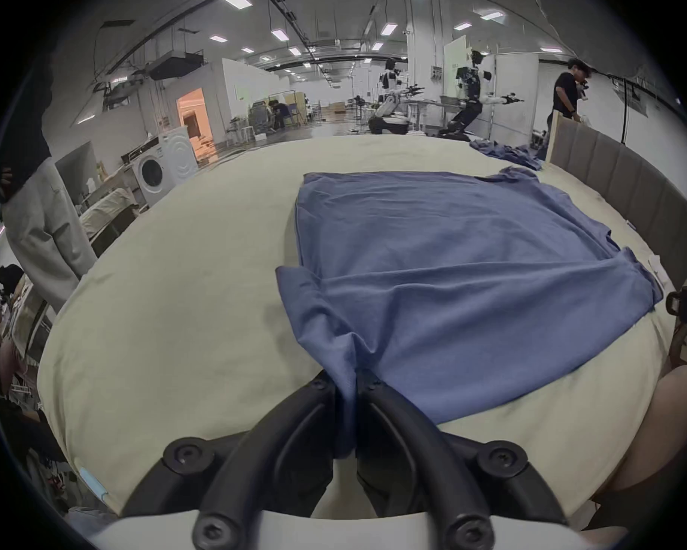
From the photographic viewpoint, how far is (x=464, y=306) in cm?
13.4

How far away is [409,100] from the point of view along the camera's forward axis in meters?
2.848

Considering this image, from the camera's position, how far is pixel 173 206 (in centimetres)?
41.7

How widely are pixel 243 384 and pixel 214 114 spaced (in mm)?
7901

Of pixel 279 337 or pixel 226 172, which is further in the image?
pixel 226 172

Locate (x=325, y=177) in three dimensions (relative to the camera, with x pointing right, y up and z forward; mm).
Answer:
(-31, 169, 345)

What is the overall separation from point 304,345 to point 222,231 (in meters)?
0.228

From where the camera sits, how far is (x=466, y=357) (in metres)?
0.116

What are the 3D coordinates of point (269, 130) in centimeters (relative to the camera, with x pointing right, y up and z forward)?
(-222.7, 433.4, 521.8)

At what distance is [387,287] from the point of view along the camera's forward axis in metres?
0.151

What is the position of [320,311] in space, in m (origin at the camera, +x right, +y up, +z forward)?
(-0.015, -0.023, 0.133)

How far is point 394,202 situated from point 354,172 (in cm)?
15.9

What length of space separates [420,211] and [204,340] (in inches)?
10.49

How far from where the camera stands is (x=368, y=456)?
0.070 m

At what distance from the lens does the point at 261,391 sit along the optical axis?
11.2cm

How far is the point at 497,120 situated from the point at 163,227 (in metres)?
4.010

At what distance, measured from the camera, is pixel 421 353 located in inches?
4.72

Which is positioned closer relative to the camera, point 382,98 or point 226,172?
point 226,172

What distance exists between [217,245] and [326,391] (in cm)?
23.5

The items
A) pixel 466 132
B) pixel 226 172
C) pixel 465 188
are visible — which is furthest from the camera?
pixel 466 132

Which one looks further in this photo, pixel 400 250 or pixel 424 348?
pixel 400 250

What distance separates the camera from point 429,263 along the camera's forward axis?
0.179m

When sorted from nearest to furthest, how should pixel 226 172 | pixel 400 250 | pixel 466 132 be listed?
pixel 400 250, pixel 226 172, pixel 466 132
